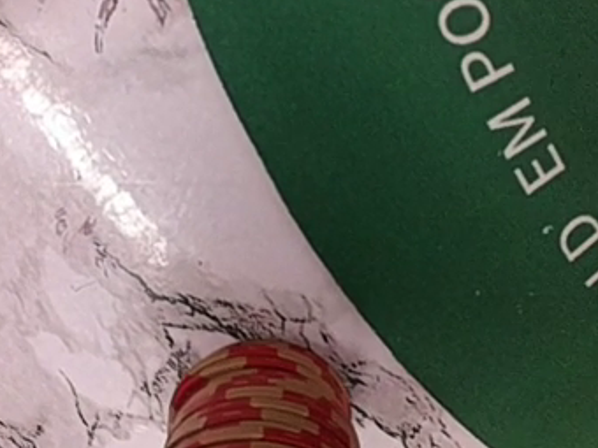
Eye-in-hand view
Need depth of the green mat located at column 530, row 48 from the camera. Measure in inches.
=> 4.4
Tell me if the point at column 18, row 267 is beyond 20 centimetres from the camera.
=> nope
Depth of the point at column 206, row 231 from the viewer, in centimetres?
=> 12.6
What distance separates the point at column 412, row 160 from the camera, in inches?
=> 4.7
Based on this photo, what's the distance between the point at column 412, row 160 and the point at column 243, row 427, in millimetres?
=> 61
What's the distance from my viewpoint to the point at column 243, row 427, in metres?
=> 0.096
